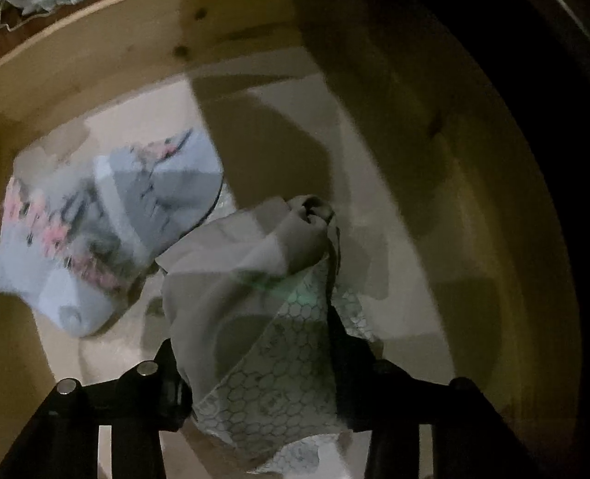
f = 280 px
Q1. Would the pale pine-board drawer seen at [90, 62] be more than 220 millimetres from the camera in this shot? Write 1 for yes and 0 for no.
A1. 0

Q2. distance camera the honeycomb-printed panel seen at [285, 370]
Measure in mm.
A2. 78 millimetres

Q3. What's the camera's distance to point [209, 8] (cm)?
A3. 10.1 centimetres

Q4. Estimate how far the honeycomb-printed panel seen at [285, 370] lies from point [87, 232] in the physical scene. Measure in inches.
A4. 3.8 inches

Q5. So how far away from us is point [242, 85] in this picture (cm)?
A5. 14.9 centimetres

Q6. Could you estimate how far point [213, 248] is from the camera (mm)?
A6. 93 millimetres

